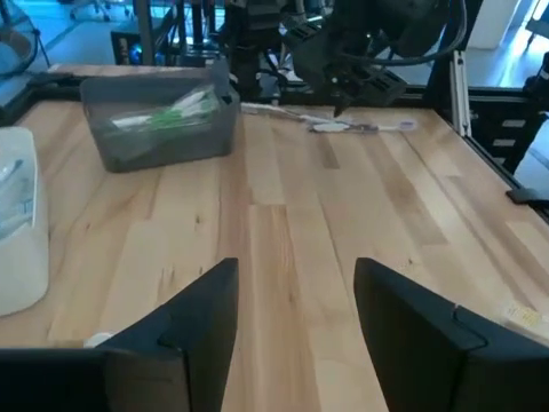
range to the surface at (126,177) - 18.5in
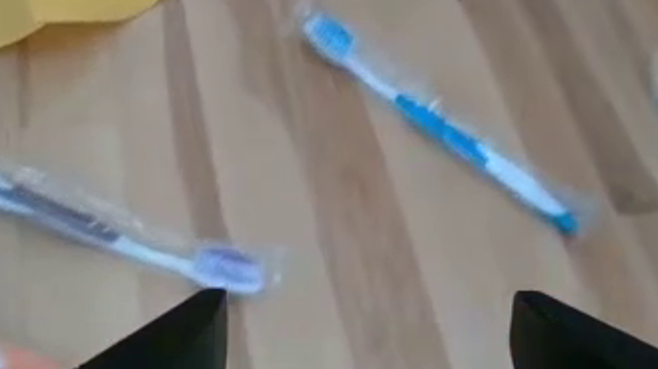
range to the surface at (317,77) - 14.3in
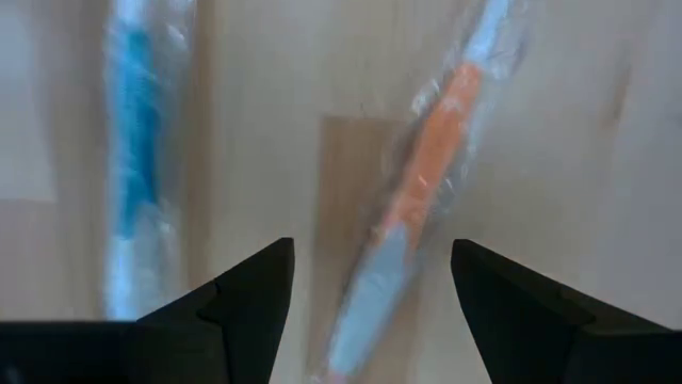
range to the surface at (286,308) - 3.8in
